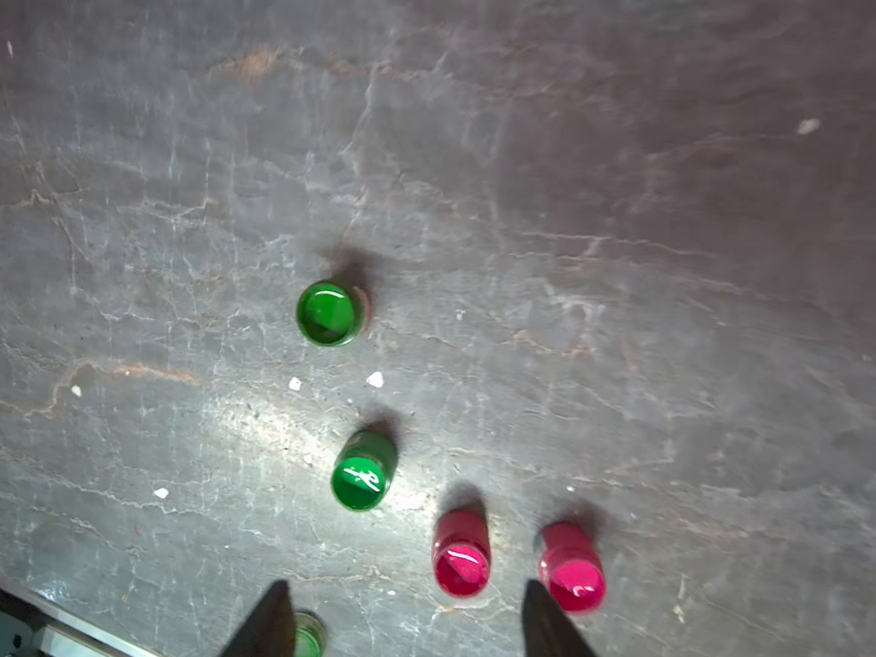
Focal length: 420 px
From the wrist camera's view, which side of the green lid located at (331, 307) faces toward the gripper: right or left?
right
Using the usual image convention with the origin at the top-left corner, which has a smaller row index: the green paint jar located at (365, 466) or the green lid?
the green lid
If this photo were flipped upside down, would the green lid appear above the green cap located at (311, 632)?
no
